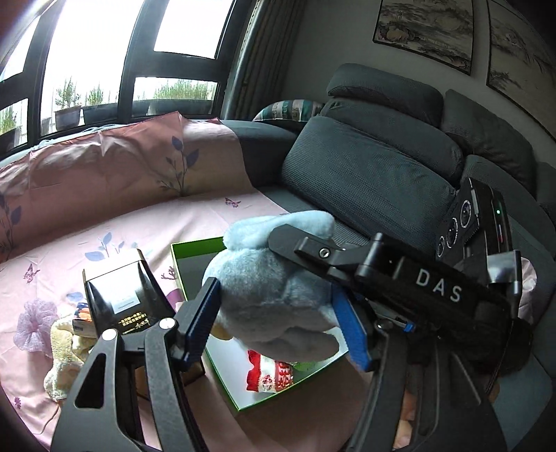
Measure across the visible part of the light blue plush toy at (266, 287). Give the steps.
Real size ≈ 6.2 cm
Opposite edges: (221, 289), (330, 286)
Size in pixels = sqrt((330 - 221)^2 + (289 - 286)^2) = 109 px
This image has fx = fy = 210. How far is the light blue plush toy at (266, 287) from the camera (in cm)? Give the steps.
Distance = focal length * real size / size in pixels = 210 * 6.2 / 109 = 11.9 cm
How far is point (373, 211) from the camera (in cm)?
64.5
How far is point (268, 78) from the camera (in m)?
1.075
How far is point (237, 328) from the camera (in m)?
0.118
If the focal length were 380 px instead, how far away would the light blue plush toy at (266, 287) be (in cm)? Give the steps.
Distance = focal length * real size / size in pixels = 380 * 6.2 / 109 = 21.6 cm
